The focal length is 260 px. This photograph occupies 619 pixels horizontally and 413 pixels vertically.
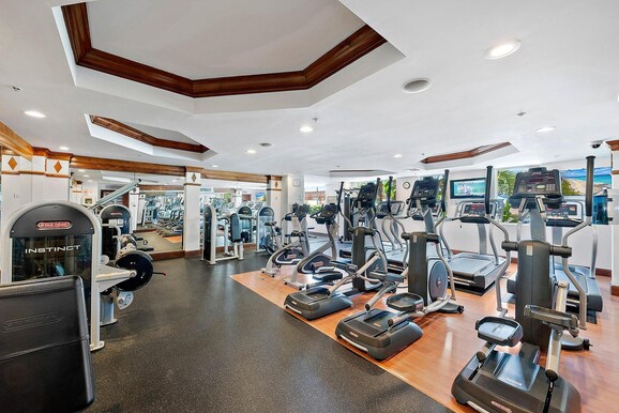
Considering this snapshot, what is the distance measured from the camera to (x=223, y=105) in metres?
2.95

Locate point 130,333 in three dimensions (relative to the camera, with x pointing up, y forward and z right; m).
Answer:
(-1.50, 2.94, -2.13)

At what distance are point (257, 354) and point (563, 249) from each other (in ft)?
9.76

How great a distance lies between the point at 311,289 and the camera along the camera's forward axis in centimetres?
397

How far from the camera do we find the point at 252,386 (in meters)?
2.10

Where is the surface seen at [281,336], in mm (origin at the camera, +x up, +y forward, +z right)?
(-1507, 2951, -339)

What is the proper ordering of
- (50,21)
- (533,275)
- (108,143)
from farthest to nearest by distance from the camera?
(108,143), (533,275), (50,21)

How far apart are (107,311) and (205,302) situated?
123cm

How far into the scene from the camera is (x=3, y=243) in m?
2.08

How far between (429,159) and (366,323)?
18.9 ft

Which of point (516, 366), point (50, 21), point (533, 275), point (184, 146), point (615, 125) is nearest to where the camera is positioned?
point (50, 21)

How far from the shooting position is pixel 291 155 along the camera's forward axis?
18.8ft

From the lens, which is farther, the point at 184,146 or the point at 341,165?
the point at 341,165

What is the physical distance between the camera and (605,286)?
493 centimetres

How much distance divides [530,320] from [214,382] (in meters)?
2.90

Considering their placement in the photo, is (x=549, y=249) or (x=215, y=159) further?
(x=215, y=159)

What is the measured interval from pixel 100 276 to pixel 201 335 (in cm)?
125

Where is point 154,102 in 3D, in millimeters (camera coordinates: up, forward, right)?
(1107, 2685, -1652)

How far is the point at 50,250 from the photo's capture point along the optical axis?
236 cm

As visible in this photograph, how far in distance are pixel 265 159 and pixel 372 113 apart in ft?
11.5

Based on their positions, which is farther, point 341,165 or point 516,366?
point 341,165

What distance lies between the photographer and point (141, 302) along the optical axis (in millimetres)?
3899

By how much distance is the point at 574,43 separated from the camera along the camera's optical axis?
1921 millimetres
